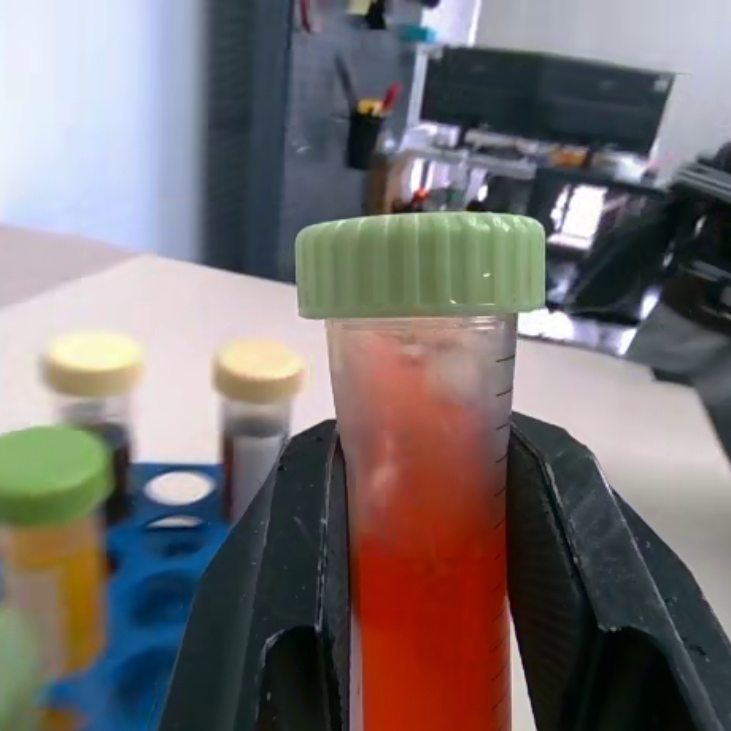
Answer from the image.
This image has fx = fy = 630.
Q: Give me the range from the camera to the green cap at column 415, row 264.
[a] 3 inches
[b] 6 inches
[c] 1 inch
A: a
